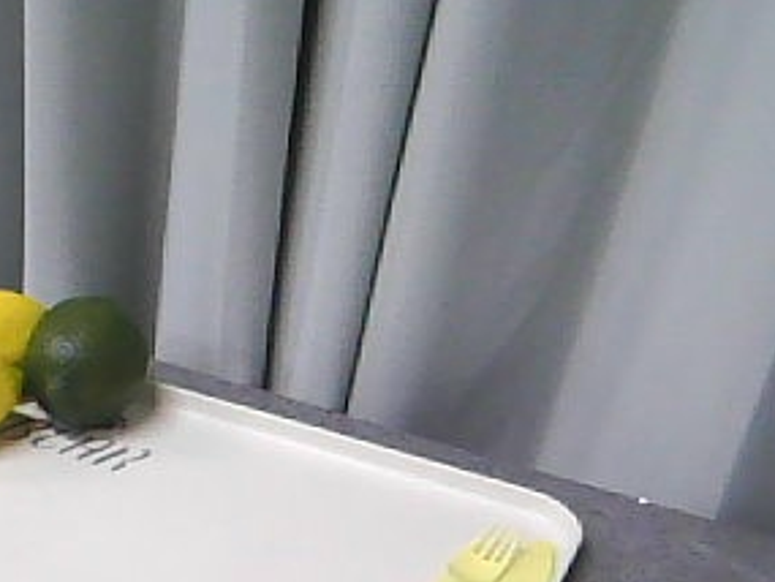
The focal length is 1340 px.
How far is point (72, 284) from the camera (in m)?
0.847
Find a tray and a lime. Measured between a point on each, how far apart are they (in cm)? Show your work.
Tray: pixel (161, 577), depth ≈ 62.5 cm
Lime: pixel (85, 363), depth ≈ 70.3 cm
Offset across the image ≈ 11.6 cm
Depth offset = 70.3 - 62.5 = 7.8 cm
Straight-line distance = √(offset across the image² + depth offset²) = √(11.6² + 7.8²) = 14.0 cm
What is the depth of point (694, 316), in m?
0.714
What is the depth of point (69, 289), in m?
0.850
